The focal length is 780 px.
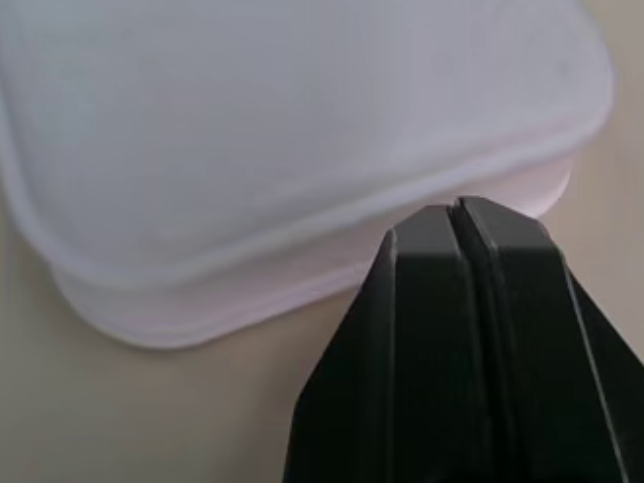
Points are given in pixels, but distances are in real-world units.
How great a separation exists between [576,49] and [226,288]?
0.061 m

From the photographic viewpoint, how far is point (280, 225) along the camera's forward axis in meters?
0.095

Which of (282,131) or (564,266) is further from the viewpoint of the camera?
(282,131)

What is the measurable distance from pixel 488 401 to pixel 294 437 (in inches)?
0.62

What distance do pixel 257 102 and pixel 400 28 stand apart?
0.024 meters

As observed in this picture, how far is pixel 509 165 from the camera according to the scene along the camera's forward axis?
10.3 centimetres

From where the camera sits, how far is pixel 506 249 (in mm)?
73

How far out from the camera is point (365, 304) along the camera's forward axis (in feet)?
0.234

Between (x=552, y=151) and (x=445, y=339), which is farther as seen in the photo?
(x=552, y=151)

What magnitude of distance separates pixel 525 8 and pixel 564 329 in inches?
2.58

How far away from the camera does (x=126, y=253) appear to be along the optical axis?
9.4cm

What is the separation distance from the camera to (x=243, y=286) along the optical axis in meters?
0.098

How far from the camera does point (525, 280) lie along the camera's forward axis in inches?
2.70

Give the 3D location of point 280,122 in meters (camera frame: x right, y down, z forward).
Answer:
(-0.005, -0.016, 0.101)

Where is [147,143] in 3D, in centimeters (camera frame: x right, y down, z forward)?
(-2.2, -1.3, 10.0)

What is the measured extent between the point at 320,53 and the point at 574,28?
0.127 ft

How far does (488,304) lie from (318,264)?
36 mm

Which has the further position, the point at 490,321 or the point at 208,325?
the point at 208,325

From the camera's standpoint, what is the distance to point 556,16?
0.112 metres

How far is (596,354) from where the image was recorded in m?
0.063

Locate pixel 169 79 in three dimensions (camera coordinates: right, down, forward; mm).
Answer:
(-20, -22, 105)
